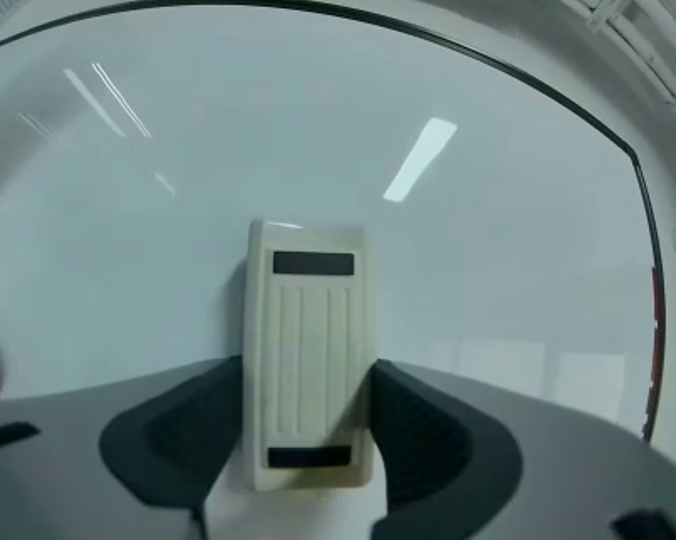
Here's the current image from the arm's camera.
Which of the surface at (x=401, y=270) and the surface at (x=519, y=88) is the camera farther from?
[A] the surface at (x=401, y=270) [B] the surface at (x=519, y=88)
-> [B] the surface at (x=519, y=88)
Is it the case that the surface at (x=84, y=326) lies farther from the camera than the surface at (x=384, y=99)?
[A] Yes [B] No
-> [B] No
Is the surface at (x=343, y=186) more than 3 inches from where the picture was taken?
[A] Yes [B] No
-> [A] Yes
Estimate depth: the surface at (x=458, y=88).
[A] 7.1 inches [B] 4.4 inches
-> [A] 7.1 inches
